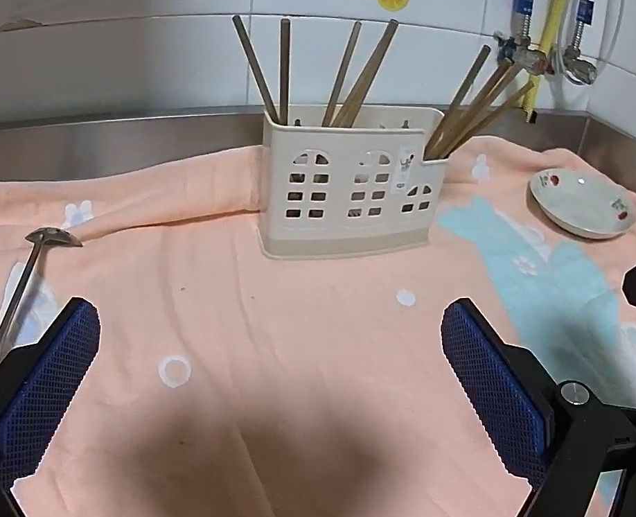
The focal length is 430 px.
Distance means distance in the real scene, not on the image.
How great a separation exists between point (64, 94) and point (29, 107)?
0.154 ft

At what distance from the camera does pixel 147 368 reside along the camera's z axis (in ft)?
0.98

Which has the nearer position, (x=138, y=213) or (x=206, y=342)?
(x=206, y=342)

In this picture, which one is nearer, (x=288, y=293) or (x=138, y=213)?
(x=288, y=293)

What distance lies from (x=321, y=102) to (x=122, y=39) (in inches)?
9.79

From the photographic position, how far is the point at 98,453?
235 millimetres

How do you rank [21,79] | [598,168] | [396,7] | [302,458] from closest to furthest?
[302,458] → [21,79] → [396,7] → [598,168]

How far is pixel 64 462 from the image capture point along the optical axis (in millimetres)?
221

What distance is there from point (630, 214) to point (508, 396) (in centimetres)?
62.6

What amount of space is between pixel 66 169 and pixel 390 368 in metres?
0.39

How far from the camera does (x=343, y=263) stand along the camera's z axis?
0.44 m

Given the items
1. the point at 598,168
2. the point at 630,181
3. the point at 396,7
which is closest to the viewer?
the point at 396,7

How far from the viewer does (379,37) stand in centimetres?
46.8

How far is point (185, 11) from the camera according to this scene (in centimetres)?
37.7

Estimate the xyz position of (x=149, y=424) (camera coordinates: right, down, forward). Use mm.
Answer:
(-111, 119, 264)

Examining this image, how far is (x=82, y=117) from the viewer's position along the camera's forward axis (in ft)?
1.30

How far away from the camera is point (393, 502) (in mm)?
244

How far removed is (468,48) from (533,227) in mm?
264

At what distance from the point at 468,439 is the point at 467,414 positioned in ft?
0.08

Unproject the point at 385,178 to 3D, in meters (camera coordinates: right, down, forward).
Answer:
(0.066, -0.076, 0.405)

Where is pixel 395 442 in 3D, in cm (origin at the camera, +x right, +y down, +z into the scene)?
(5.7, 13.2, 28.1)

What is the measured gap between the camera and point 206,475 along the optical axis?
0.799 ft

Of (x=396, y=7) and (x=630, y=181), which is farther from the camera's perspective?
(x=630, y=181)
